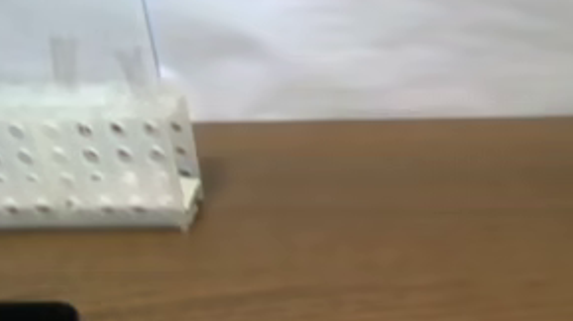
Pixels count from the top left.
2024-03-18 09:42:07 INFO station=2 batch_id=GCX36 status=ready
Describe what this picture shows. A blurry view of a white rack with round holes, holding what look like clear tubes, on a brown surface in front of a pale, slightly wrinkled backdrop.
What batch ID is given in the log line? The batch ID is GCX36.
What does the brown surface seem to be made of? Wood or a wood-look material
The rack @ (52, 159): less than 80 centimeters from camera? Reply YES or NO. YES
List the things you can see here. A white rack with holes, clear tubes, a thin blue line or stick, a brown tabletop, a pale backdrop and a black object at the edge.
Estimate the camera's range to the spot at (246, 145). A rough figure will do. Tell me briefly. Seen from the camera, the spot at (246, 145) lies at a depth of 61 centimeters.
